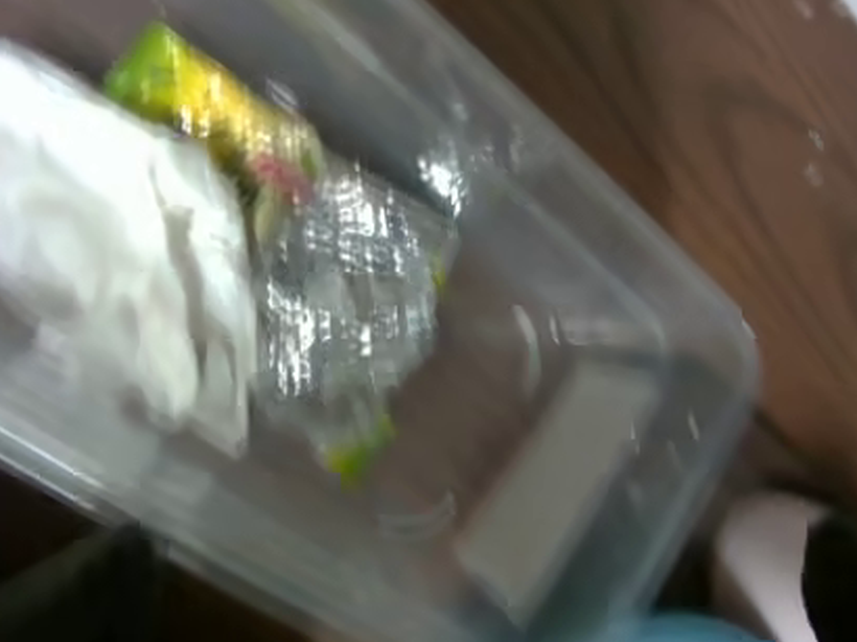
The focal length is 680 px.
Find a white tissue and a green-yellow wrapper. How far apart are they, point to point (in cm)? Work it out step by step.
White tissue: pixel (78, 231), depth: about 19.7 cm
Green-yellow wrapper: pixel (216, 107), depth: about 21.0 cm
Gap in the image plane: about 5.3 cm
Depth gap = 21.0 - 19.7 = 1.3 cm
Straight-line distance = sqrt(gap in the image plane^2 + depth gap^2) = sqrt(5.3^2 + 1.3^2) = 5.5 cm
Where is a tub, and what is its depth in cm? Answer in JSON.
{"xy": [642, 335], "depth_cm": 21.8}
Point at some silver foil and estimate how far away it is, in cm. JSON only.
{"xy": [350, 281], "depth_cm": 23.7}
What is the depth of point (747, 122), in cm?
32.9
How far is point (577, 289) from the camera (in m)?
0.292
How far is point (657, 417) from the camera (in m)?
0.218
